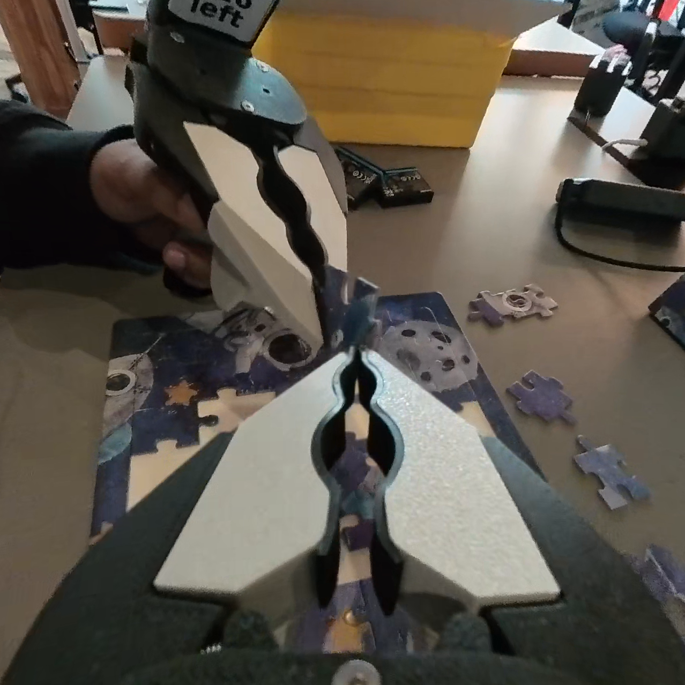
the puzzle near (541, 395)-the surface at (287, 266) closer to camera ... The surface at (287, 266)
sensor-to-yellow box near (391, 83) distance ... 43.4 centimeters
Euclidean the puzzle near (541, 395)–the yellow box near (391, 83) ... 33.3 centimeters
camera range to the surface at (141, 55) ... 20.3 centimeters
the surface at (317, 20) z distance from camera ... 38.9 centimeters
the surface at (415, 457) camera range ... 8.6 centimeters
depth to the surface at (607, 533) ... 19.4 centimeters
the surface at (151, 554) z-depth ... 6.7 centimeters
